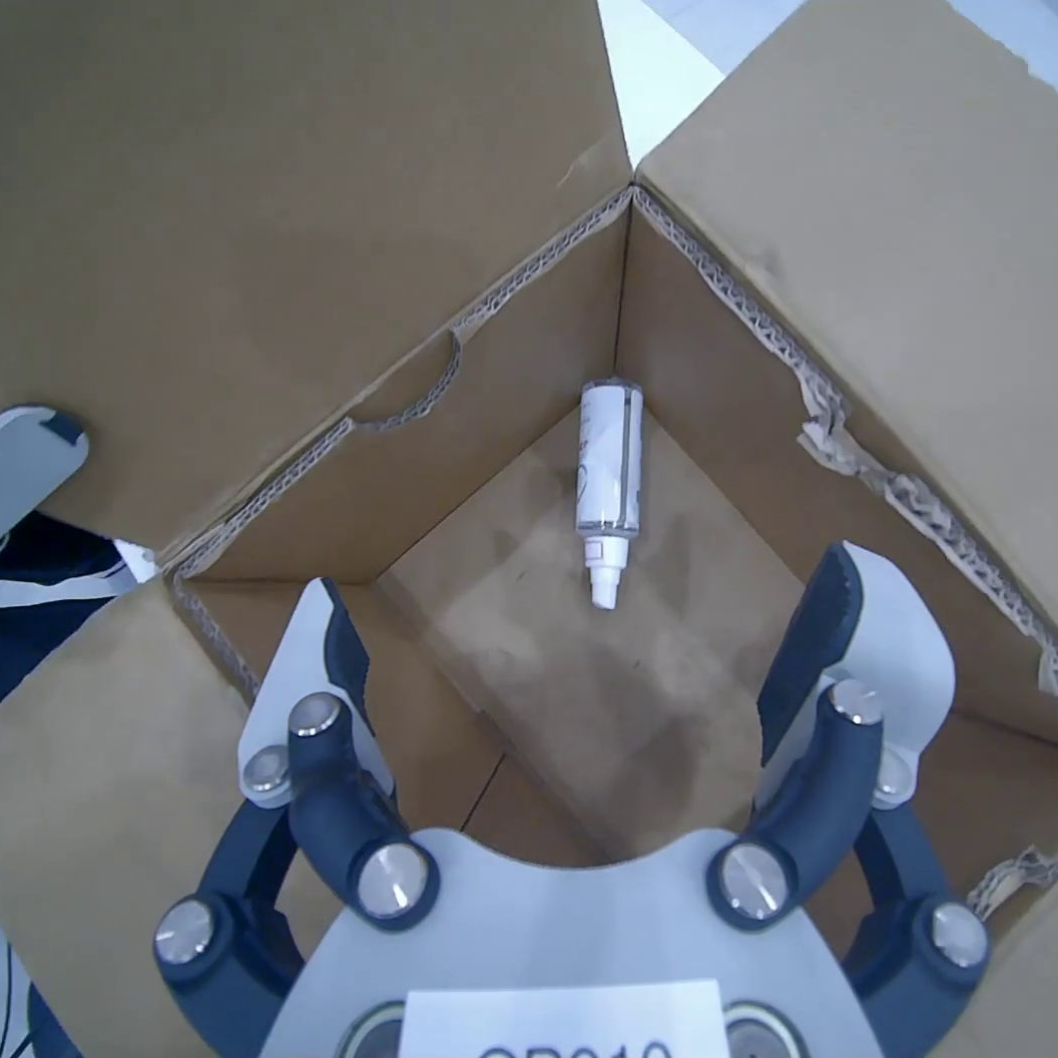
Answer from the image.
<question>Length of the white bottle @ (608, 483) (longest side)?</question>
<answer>135mm</answer>
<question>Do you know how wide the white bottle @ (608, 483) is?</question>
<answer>36mm</answer>
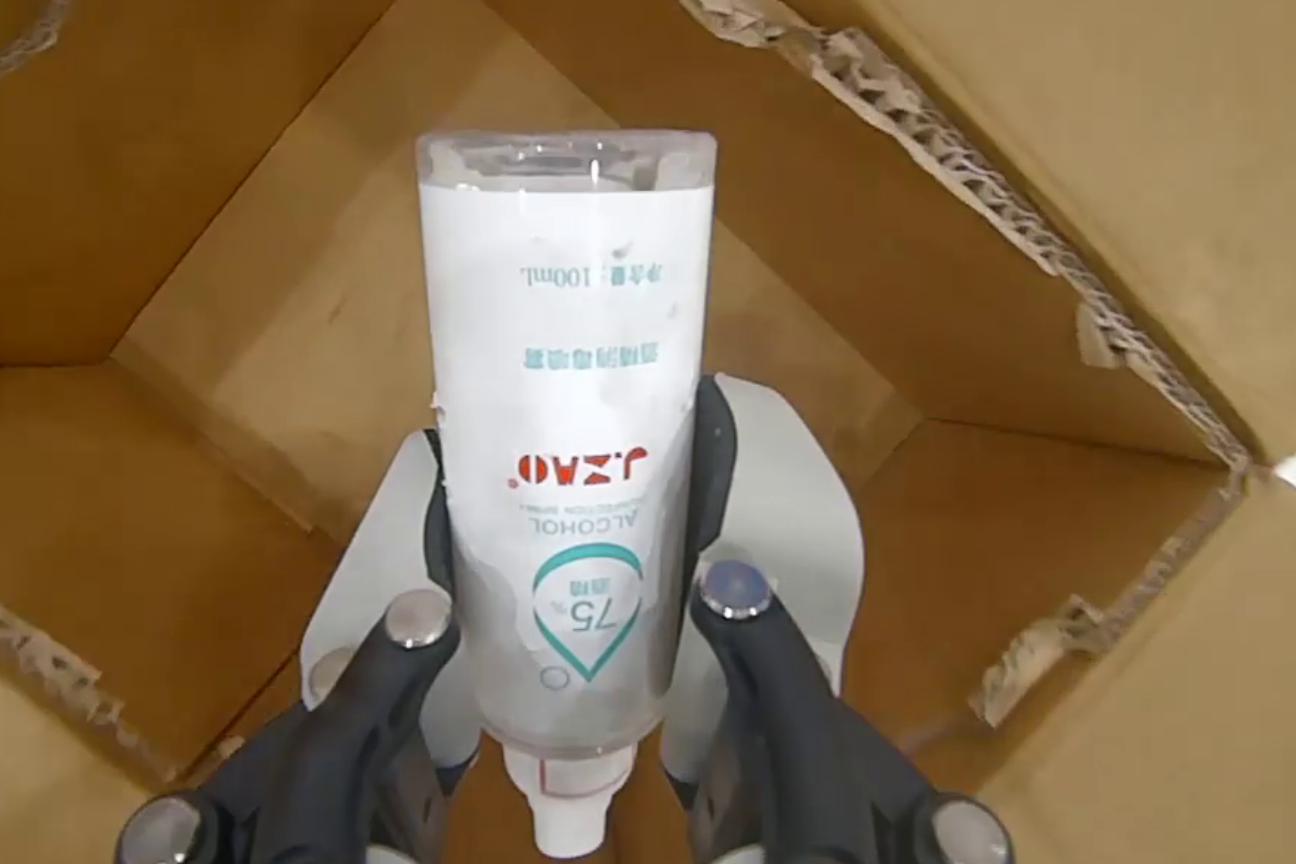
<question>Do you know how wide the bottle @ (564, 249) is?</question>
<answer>32mm</answer>
